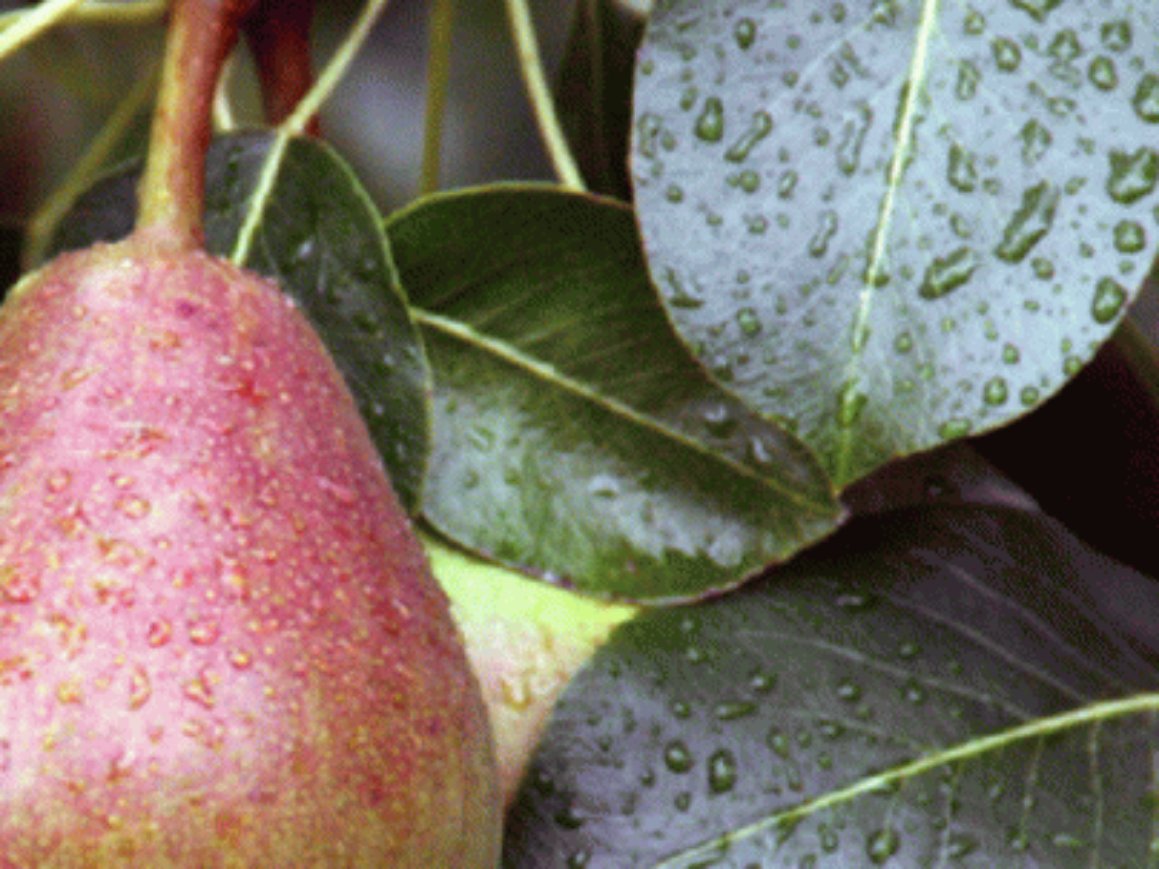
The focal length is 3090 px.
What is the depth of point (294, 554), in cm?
27.0
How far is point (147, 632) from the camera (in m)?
0.261
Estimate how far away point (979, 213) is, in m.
0.273
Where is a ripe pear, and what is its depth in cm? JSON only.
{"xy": [139, 724], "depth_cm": 25.8}
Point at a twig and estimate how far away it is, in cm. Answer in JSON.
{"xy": [535, 70], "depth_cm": 33.7}
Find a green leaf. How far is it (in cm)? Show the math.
Location: (586, 405)
Endpoints: (414, 205), (735, 577)
Size in the image = sqrt((735 - 414)^2 + (577 - 205)^2) = 491 px
Actual size: about 4.9 cm
Distance = focal length * actual size / size in the image = 3090 * 4.9 / 491 = 30.8 cm
